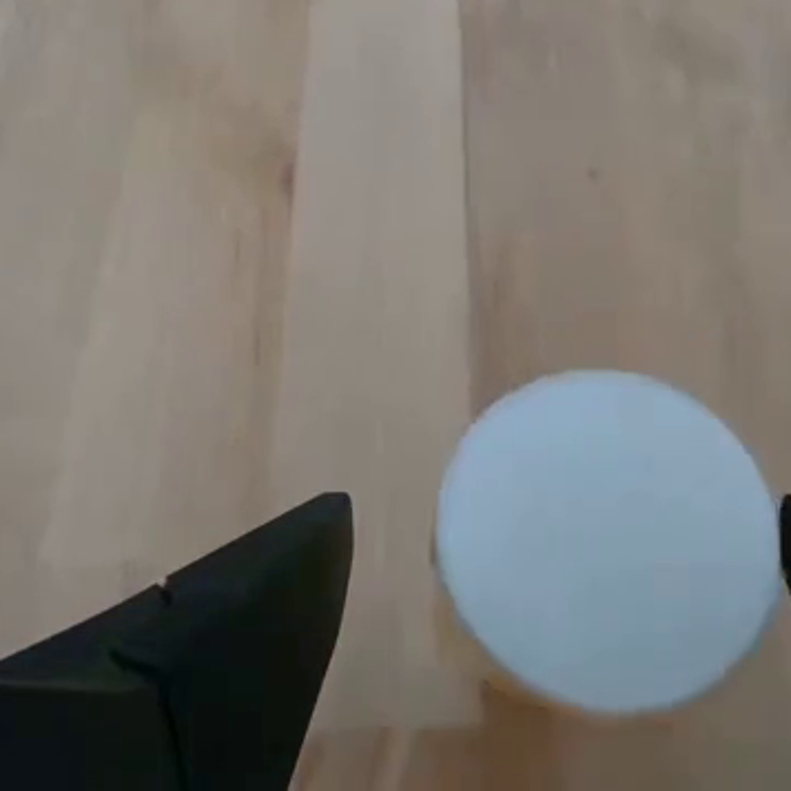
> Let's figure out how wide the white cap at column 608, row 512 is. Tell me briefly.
It measures about 1.7 in.
